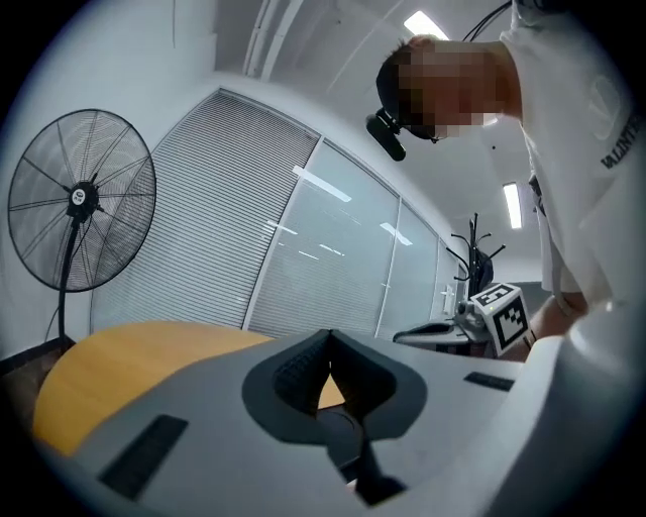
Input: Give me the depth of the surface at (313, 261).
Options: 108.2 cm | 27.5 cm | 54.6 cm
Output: 108.2 cm
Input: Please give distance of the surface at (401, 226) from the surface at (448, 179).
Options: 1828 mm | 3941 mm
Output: 1828 mm
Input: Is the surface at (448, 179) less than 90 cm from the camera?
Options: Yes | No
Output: No
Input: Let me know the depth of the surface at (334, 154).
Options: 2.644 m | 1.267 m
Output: 1.267 m
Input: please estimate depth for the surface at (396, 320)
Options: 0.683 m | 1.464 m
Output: 1.464 m
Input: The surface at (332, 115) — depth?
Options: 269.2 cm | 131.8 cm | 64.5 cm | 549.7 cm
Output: 131.8 cm
